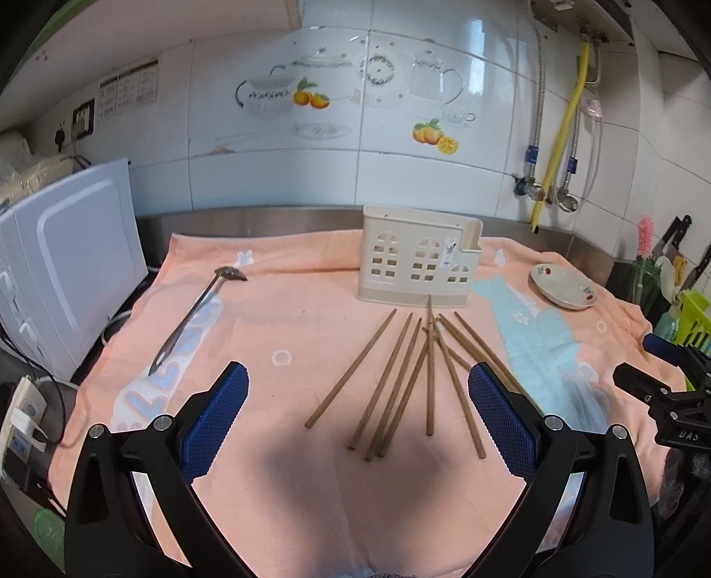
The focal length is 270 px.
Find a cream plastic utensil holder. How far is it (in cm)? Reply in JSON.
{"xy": [416, 255], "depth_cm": 39.7}
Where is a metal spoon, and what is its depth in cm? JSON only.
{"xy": [230, 274], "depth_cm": 42.5}
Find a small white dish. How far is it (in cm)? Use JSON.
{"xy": [566, 287], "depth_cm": 52.1}
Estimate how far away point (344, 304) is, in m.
0.430
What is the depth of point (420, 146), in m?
0.468
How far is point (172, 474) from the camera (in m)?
0.044
